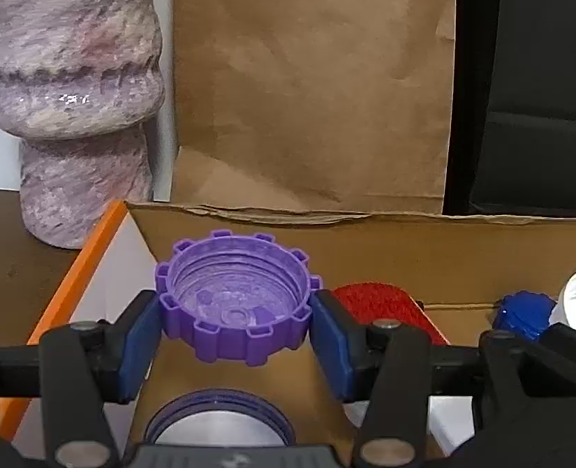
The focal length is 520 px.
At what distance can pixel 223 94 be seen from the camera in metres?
0.368

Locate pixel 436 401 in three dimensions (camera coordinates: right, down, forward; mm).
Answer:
(58, 65, 190)

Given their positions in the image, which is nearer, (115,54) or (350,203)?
(115,54)

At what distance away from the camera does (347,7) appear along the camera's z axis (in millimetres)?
326

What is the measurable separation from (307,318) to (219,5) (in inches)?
10.84

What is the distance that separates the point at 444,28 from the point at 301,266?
24.6 centimetres

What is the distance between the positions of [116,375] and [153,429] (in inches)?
5.72

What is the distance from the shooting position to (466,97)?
13.43 inches

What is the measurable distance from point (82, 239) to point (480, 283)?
0.284 m

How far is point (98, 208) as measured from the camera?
0.360 meters

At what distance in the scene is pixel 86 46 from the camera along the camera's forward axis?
28.9cm

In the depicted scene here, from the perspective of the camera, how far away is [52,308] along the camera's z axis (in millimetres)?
203

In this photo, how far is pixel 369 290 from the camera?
0.992 ft

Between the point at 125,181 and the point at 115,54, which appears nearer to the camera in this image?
the point at 115,54

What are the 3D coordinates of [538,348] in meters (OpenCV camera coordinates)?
(0.051, 0.024, 0.096)

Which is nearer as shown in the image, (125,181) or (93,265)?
(93,265)

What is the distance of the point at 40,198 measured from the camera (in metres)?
0.353

